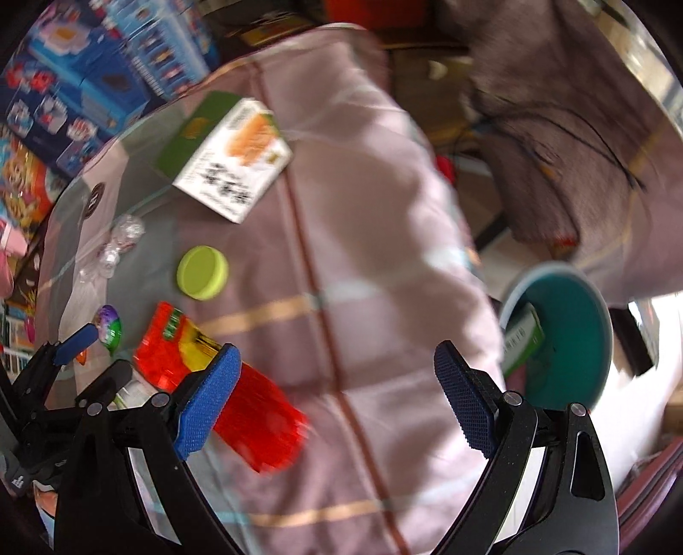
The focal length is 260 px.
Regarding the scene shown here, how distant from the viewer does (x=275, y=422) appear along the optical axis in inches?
6.88

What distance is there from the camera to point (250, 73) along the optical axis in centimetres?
30.5

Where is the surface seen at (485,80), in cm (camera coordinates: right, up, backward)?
(24.3, 32.0, -29.0)

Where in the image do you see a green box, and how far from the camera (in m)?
(523, 342), 0.344 m

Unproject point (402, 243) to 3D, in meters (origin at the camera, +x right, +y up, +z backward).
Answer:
(0.052, 0.025, -0.205)

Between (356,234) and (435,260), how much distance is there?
74mm

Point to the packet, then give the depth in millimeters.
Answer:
[258, 418], 183 millimeters

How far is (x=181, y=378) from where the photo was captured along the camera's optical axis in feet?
0.69

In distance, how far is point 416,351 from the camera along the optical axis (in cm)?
19.3

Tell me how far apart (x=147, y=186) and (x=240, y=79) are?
222 millimetres

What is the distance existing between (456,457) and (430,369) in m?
0.09

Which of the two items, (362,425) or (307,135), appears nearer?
(362,425)

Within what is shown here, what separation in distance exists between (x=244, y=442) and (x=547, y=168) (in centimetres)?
46.7

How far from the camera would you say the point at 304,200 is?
254 millimetres

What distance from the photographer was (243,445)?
6.76 inches

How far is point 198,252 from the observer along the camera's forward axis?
24.8 centimetres

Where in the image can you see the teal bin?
[567,334]

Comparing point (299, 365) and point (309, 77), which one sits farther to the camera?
point (309, 77)

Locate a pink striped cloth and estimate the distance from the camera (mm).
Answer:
(362, 213), 228 mm

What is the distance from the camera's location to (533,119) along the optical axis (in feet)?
0.84

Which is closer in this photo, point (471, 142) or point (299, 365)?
point (299, 365)
